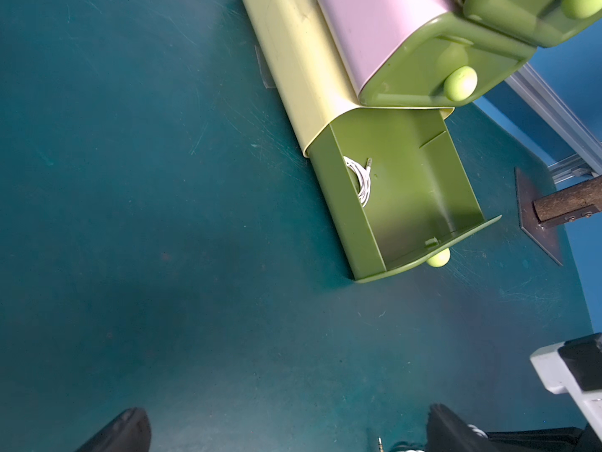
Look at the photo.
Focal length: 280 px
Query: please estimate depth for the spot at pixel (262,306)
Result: It's 210 mm away.
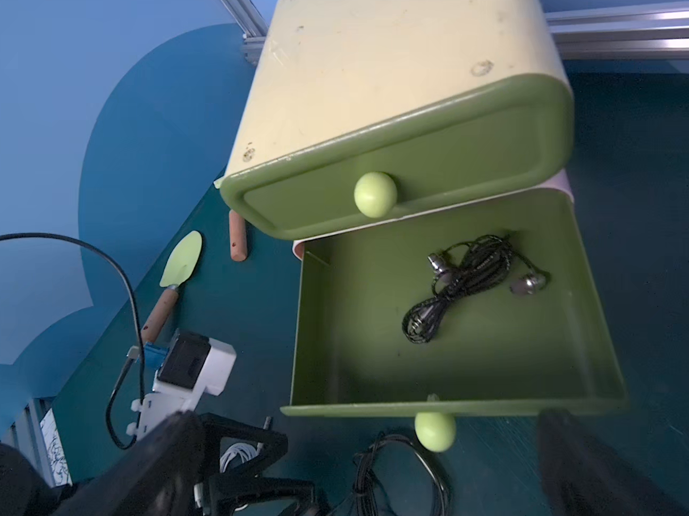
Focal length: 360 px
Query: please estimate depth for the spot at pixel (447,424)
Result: It's 208 mm away.
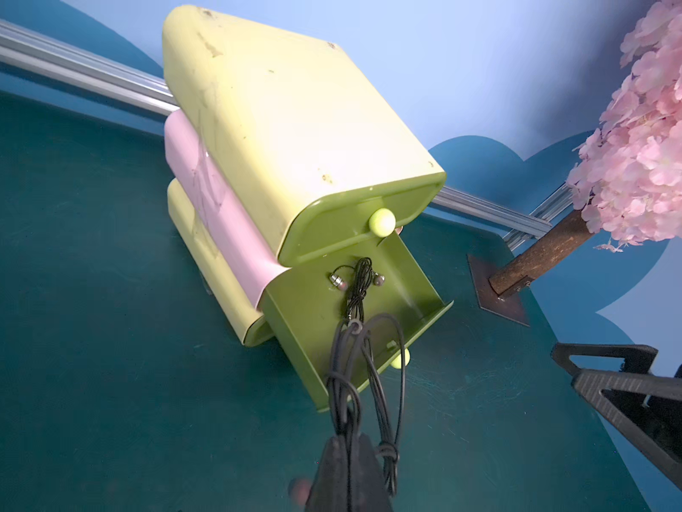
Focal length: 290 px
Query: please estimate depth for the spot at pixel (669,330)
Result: It's 501 mm away.
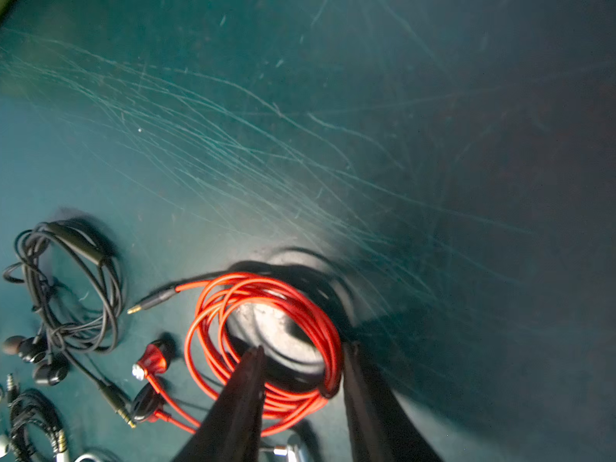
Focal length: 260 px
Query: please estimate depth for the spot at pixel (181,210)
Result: It's 114 mm away.
